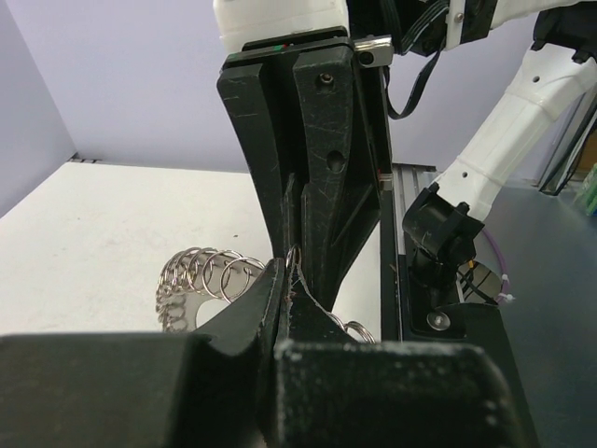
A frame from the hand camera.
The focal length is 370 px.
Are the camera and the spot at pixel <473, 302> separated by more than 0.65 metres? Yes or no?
No.
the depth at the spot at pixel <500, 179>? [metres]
0.408 metres.
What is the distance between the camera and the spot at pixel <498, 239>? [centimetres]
60.8 centimetres.
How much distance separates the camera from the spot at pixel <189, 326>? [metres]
0.210 metres.
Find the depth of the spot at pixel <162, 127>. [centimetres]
79.1 centimetres.
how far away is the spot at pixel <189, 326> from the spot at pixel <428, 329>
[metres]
0.363 metres.
